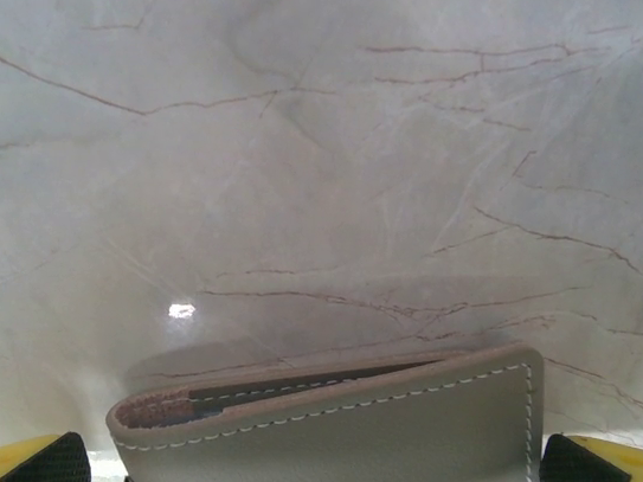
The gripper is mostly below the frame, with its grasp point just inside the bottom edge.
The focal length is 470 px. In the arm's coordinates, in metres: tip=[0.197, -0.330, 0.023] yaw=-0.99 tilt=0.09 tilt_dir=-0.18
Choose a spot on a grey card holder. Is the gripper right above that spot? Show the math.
Grey card holder: pixel (397, 461)
Where the gripper would land: (314, 460)
Offset right in the image ≈ 0.015 m
Offset up in the image ≈ 0.005 m
Image right, in the arm's axes = (cos(yaw), sin(yaw)) = (cos(-0.99), sin(-0.99)) = (0.549, -0.836)
Image up, in the arm's axes = (-sin(yaw), cos(yaw)) = (0.836, 0.549)
Move = offset right × image right + offset up × image up = 0.015 × (0.549, -0.836) + 0.005 × (0.836, 0.549) = (0.012, -0.010) m
New position = tip + move = (0.197, -0.330) + (0.012, -0.010) = (0.209, -0.340) m
Length of the move = √(0.012² + (-0.010)²) = 0.016 m
Lined up (within 0.02 m)? 0.016 < 0.02, so yes
